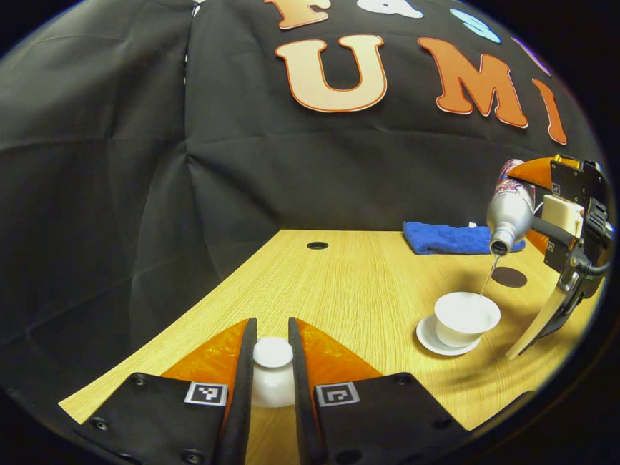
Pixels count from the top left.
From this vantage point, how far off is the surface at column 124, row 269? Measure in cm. I'd say 39.8 centimeters.
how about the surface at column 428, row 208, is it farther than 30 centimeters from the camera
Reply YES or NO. YES
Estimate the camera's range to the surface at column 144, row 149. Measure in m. Roughly 0.421 meters from the viewpoint.
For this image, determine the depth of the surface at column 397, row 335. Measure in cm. Looks like 25.6 centimeters.
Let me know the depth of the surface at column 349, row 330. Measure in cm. Depth: 27.6 centimeters.
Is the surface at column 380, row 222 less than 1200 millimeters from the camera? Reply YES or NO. YES
